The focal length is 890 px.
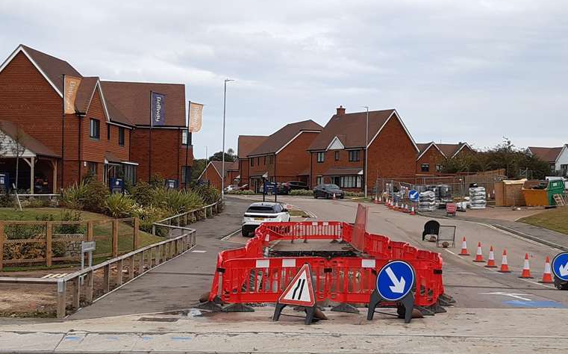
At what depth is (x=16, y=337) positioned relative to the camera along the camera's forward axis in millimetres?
14446

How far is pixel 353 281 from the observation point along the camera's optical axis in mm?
18335

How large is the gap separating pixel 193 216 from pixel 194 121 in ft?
60.1

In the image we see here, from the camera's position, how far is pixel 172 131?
69.6m

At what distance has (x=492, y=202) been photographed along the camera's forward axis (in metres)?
65.4

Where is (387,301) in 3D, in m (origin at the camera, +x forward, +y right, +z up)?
(17.33, 2.02, -2.43)

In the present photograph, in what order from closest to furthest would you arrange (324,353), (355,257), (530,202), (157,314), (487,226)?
1. (324,353)
2. (157,314)
3. (355,257)
4. (487,226)
5. (530,202)

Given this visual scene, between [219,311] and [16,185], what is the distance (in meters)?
36.4

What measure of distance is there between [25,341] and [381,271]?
23.2ft

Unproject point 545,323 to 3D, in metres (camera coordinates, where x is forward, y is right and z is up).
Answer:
(16.56, 4.87, -2.74)

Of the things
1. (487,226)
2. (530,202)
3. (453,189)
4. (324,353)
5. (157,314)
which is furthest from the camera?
(453,189)

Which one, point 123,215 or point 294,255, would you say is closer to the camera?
point 294,255

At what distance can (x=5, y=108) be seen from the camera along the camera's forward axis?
2212 inches

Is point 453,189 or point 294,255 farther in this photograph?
point 453,189

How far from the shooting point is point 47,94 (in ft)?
184

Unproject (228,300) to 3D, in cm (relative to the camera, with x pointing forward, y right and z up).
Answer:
(1814, -115, -253)

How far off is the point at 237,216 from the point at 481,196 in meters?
17.4

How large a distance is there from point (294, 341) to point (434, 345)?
2.24 m

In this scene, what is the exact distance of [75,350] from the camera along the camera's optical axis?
13.4m

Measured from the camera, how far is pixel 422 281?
731 inches

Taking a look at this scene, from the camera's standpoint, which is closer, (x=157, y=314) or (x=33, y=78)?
(x=157, y=314)

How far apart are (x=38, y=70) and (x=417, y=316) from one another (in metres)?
43.7

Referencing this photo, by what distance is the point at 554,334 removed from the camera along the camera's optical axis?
15.4 meters
